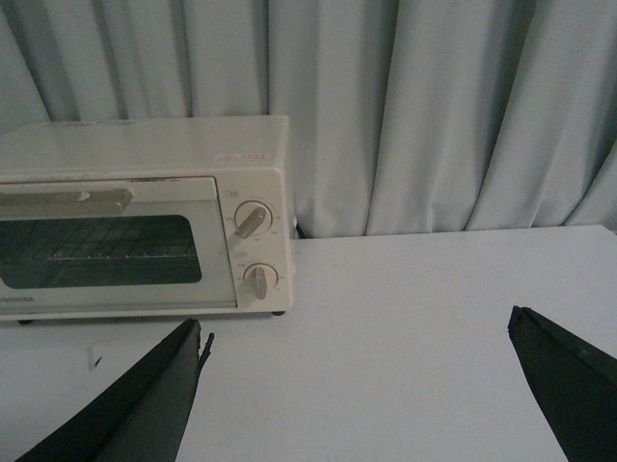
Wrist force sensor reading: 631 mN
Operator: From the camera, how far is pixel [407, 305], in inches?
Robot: The depth is 18.9 inches.
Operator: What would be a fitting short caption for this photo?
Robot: Toaster oven on a table by a curtain
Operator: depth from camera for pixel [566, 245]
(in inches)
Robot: Estimated at 23.4 inches.
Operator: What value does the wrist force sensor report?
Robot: 631 mN
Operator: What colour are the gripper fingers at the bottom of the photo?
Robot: Black
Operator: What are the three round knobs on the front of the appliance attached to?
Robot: There are only two knobs, on its right-hand panel
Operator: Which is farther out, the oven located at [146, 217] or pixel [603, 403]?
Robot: the oven located at [146, 217]
